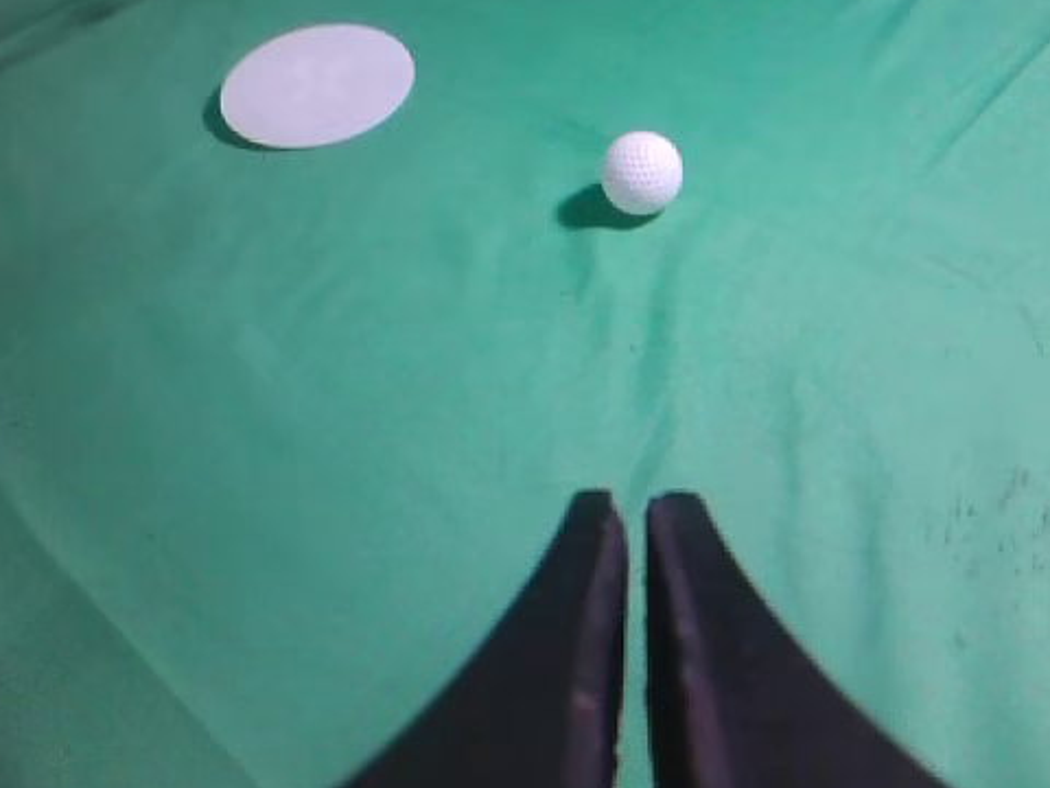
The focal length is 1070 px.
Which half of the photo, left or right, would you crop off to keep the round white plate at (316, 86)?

right

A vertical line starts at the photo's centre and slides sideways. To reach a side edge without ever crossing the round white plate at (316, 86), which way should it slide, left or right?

right

